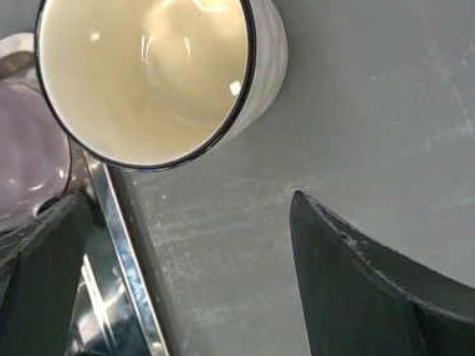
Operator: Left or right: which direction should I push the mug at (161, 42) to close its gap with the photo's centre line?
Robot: Right.
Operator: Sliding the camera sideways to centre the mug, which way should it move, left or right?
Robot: Left.
